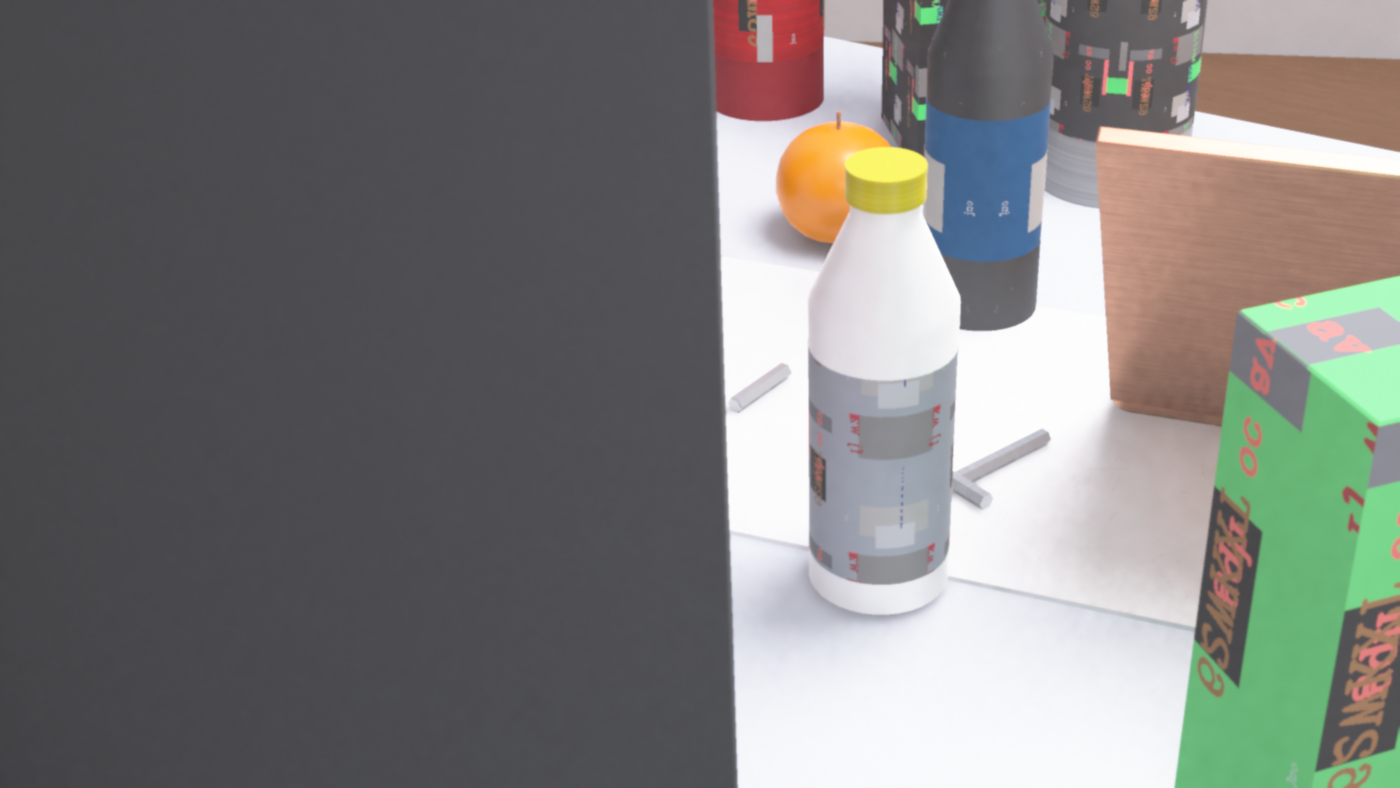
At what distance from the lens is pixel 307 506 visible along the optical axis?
17.76 inches

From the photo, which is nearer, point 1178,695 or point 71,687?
point 71,687

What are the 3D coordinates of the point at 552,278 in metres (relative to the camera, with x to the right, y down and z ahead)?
(-0.032, -0.025, 0.409)

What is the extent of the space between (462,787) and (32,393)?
150mm

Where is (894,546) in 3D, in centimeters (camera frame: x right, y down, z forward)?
(7.7, 6.0, 73.8)

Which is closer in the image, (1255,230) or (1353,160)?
(1353,160)

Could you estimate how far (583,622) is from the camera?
0.459 metres

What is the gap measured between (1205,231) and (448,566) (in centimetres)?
38.7

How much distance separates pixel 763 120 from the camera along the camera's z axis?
1188 millimetres

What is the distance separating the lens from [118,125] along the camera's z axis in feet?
1.321

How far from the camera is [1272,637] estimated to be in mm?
575

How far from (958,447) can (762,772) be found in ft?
0.751

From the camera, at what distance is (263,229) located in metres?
0.412

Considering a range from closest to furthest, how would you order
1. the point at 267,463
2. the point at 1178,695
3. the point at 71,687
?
the point at 267,463 → the point at 71,687 → the point at 1178,695

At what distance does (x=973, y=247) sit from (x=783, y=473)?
16.5 centimetres

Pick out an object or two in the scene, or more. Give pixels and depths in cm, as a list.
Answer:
- hex key [993, 465]: 83.5 cm
- bottle [882, 396]: 70.1 cm

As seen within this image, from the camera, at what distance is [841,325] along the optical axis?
0.693 metres

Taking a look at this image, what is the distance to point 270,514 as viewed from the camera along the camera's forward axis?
0.454 meters
